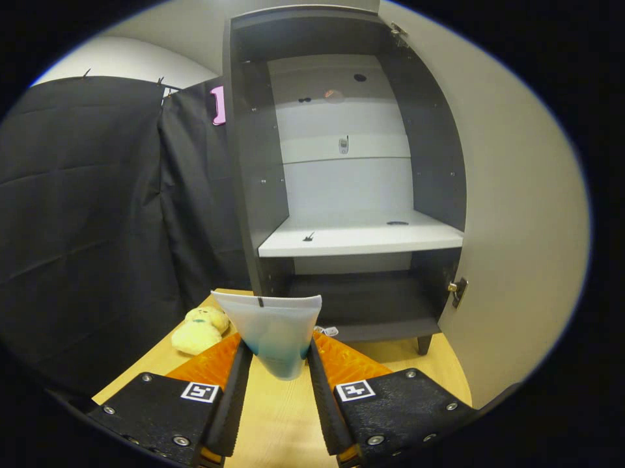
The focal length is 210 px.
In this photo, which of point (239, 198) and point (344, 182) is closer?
point (239, 198)

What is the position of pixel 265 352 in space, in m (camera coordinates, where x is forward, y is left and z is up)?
(0.103, 0.025, -0.079)

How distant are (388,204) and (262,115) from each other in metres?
0.41

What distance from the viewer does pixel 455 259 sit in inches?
12.74

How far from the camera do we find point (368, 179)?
0.55m

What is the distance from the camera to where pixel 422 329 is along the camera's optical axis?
33.6 cm

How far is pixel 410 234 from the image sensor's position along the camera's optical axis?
340 mm

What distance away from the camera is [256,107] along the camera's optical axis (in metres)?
0.34

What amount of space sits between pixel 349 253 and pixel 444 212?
0.25m

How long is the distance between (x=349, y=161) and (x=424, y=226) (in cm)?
28.1

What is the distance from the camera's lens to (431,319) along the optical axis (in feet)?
1.17

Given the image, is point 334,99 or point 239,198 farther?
point 334,99

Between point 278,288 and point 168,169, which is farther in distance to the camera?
point 168,169

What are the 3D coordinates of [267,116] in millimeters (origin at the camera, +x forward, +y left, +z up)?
(414, 92, 315)

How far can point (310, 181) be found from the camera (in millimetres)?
561

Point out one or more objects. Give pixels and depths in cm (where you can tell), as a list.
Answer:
- open cabinet (249, 169): 30.1 cm
- translucent cup (271, 331)

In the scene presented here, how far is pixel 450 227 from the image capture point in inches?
14.05

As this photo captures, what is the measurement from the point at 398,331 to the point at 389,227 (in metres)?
0.23
